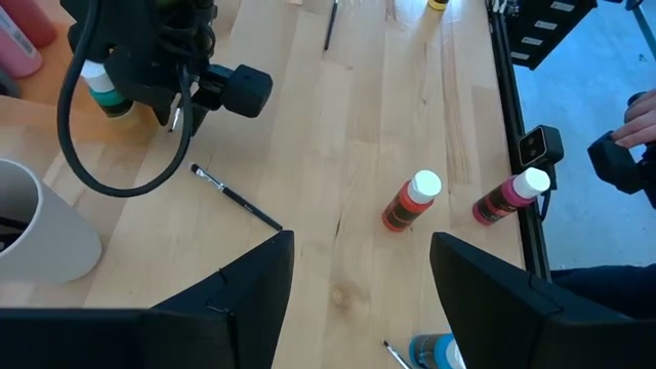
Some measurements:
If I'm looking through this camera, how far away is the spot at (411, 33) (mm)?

Approximately 546 millimetres.

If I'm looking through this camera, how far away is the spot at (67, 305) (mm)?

Approximately 315 millimetres.

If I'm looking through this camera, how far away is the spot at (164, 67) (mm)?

Approximately 276 millimetres.

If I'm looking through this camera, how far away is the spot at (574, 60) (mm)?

Approximately 1930 millimetres.

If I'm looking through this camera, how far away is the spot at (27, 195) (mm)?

Approximately 273 millimetres.

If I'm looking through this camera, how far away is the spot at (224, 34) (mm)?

Approximately 489 millimetres.

